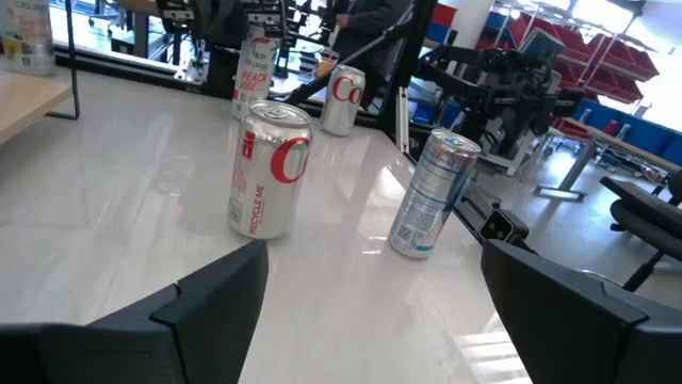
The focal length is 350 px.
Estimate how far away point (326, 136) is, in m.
0.690
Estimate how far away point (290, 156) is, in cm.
29.3
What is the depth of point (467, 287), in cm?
38.3
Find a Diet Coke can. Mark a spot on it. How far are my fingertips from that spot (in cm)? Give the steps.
Where the fingertips would meet: pixel (376, 256), depth ≈ 11.0 cm
Diet Coke can: pixel (270, 170), depth ≈ 29.2 cm
Ahead = object depth - fingertip depth = 29.2 - 11.0 = 18.2 cm
Right of the fingertips ≈ -7.3 cm
Down from the fingertips ≈ -4.1 cm
Total distance = √(ahead² + right² + down²) = √(18.2² + (-7.3)² + (-4.1)²) = 20.0 cm
